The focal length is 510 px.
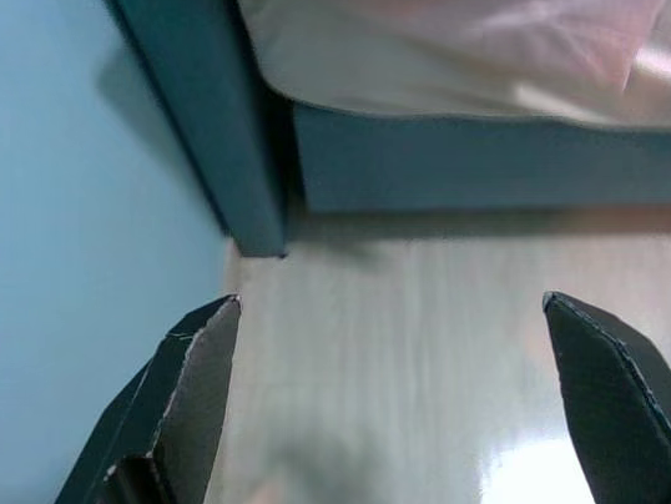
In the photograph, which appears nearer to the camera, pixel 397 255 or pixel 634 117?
pixel 634 117

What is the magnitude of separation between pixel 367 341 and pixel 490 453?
0.213 metres

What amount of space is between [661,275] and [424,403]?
16.05 inches

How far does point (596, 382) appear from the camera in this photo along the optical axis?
0.088 m

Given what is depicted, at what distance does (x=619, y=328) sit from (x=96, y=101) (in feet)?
1.374

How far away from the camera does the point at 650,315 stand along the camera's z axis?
0.736 m

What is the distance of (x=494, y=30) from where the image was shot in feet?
1.300

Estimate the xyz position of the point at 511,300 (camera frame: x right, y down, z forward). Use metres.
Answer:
(0.260, 0.070, 0.755)

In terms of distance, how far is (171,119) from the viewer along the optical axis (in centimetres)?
54.6

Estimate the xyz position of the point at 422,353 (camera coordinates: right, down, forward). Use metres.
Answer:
(0.122, 0.142, 0.717)

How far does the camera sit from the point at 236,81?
479mm

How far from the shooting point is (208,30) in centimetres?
42.0

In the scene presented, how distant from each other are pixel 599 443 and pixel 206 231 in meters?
0.635

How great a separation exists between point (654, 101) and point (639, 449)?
542 mm

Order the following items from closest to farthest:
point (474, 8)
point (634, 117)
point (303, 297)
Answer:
point (474, 8), point (634, 117), point (303, 297)

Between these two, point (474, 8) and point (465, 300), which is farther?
point (465, 300)

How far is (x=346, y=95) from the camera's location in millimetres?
490

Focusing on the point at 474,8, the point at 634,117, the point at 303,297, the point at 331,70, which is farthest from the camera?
the point at 303,297

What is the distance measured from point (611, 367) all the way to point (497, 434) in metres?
0.633

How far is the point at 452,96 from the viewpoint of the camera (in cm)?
47.7

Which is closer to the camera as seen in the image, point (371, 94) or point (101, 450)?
point (101, 450)

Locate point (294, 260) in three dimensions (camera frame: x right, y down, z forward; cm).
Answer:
(-6.2, 1.2, 79.2)

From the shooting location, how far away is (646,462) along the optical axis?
72 mm
